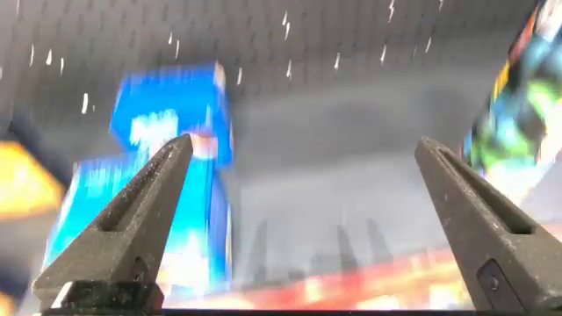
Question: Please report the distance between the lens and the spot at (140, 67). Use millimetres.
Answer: roughly 359 mm

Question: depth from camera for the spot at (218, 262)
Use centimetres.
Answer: roughly 23.3 cm

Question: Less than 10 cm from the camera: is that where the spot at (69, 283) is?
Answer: yes

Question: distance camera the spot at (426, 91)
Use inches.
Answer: roughly 16.1 in

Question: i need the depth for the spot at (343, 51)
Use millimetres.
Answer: roughly 381 mm

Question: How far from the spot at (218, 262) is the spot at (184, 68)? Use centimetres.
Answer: roughly 26.1 cm

